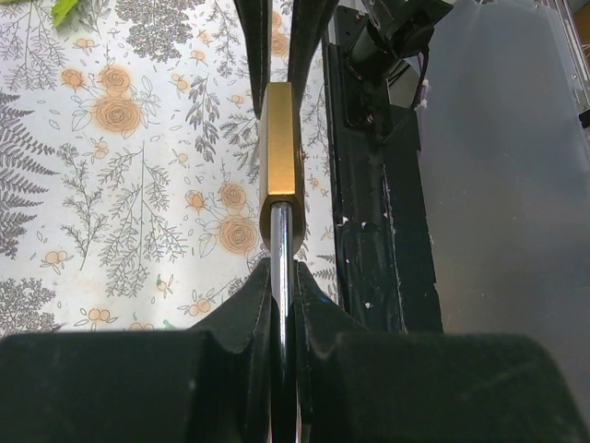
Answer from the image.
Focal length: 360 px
Input: The spot at (150,304) or the spot at (252,395): which one is farther away from the camera?
Output: spot at (150,304)
Input: Tell me the distance from the viewpoint to the spot at (216,55). (Unit: inches) Number only.
Output: 16.7
Input: distance from camera to the spot at (407,150)? (Unit: inches) Number only.
Output: 18.9
Input: I wonder if the spot at (407,234) is further away from the camera than the spot at (320,283). Answer yes or no.
Output: Yes.
Input: At what distance from the camera does the spot at (225,167) appear? (Unit: inches) Number only.
Output: 15.1
